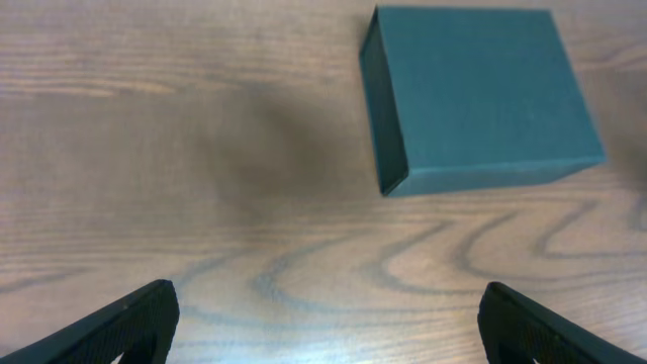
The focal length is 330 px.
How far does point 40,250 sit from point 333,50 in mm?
365

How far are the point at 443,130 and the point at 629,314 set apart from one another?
0.992 ft

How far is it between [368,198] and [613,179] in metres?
0.316

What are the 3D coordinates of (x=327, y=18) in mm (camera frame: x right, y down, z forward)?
(1, -207, 415)

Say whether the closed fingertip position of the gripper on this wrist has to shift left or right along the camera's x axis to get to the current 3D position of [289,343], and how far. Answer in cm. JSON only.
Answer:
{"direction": "left", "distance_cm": 3.3}

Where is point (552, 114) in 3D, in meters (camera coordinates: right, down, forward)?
(0.217, -0.065, 0.311)

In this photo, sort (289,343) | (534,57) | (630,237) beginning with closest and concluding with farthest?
(289,343) → (534,57) → (630,237)

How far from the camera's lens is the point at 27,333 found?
0.906 ft

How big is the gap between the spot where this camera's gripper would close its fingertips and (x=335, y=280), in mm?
237

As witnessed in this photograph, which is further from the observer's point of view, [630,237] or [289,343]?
[630,237]

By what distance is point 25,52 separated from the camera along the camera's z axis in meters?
0.347

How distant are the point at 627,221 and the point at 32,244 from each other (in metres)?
0.634

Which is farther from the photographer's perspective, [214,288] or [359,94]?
[359,94]

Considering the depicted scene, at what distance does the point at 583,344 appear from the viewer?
61 millimetres

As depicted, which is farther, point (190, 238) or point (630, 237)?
point (630, 237)

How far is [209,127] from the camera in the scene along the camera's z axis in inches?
13.82

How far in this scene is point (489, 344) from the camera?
0.089 m

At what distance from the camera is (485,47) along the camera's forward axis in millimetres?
326

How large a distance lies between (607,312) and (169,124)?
0.512 meters

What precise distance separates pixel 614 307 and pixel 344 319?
30.0cm

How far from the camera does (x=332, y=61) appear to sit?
397 mm

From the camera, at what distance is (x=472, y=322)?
0.330 metres

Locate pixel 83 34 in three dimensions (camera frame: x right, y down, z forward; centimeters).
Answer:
(-27.0, -16.4, 36.2)

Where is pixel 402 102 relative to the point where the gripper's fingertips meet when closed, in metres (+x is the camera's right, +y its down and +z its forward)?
(0.070, -0.106, 0.201)

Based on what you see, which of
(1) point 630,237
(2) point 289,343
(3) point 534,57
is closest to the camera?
(2) point 289,343

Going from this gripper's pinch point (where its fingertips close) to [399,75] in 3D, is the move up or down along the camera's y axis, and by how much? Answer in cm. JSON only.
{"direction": "up", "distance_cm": 13.3}

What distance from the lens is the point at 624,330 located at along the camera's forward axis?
1.146 feet
